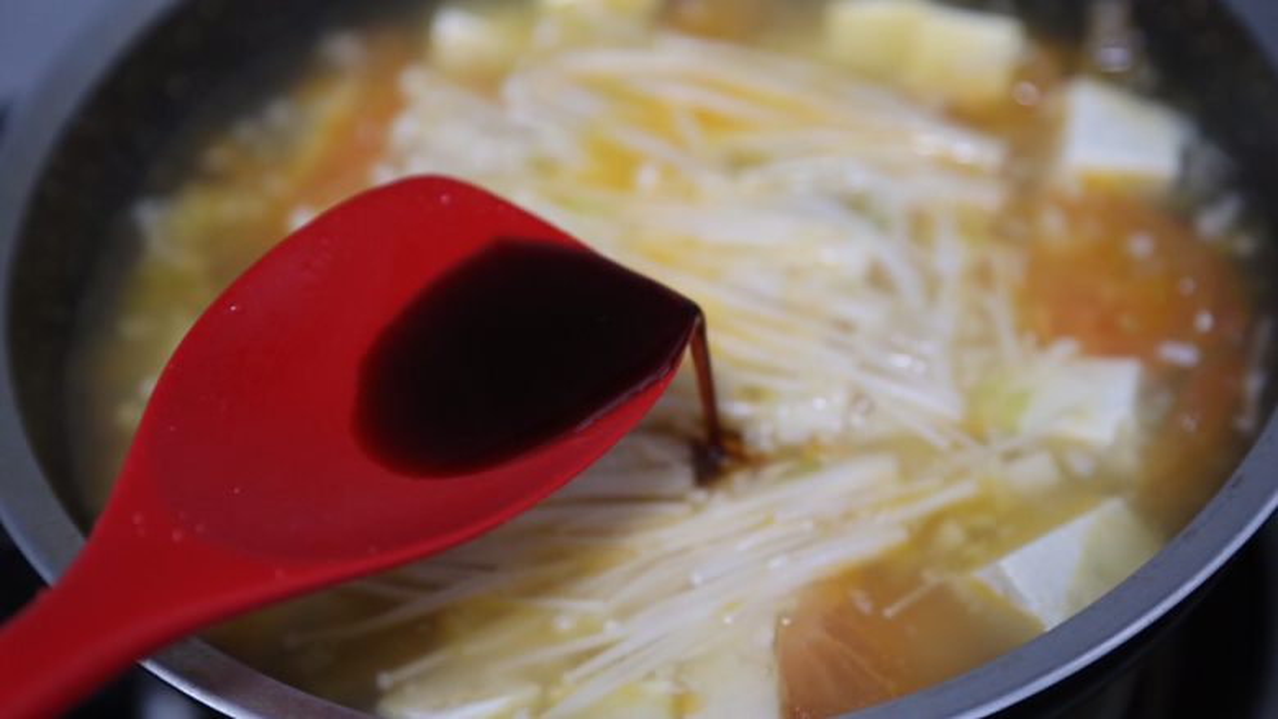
the white tofu near (x=1072, y=562) z distance from camera	36.4cm.
